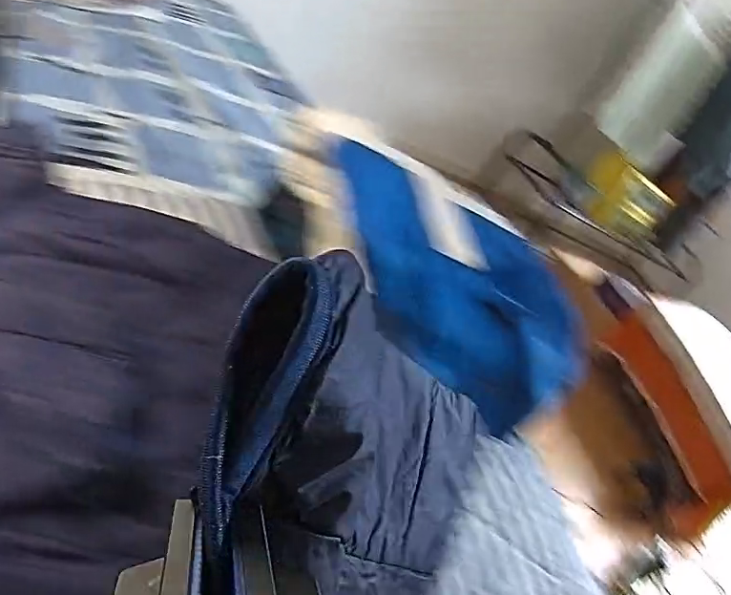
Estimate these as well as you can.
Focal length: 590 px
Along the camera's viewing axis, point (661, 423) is 154.5 cm out.
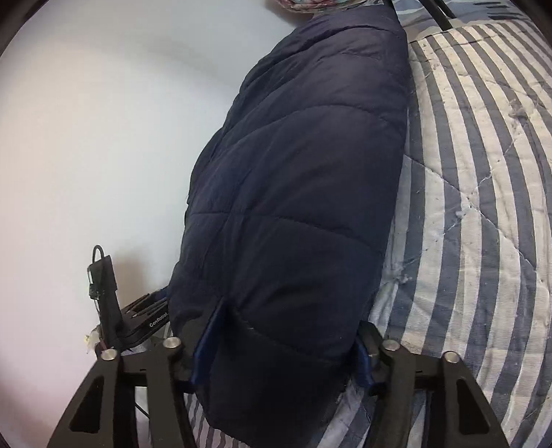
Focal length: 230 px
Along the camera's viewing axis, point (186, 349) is 7.0 cm out.
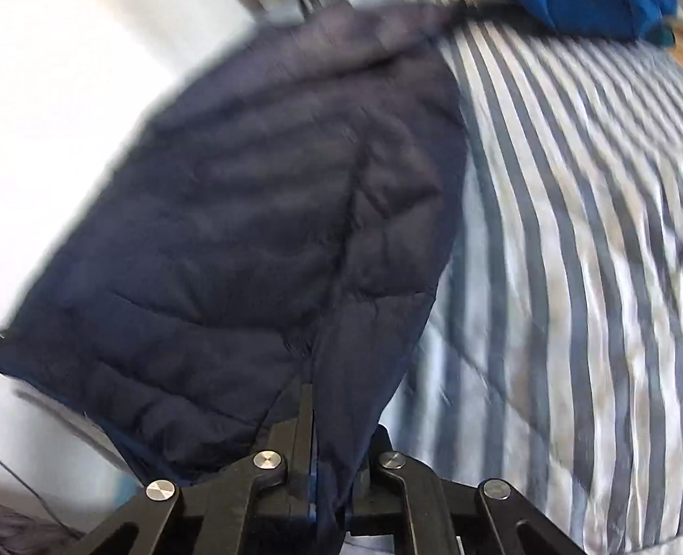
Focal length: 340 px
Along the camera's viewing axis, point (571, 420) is 12.0 cm out.
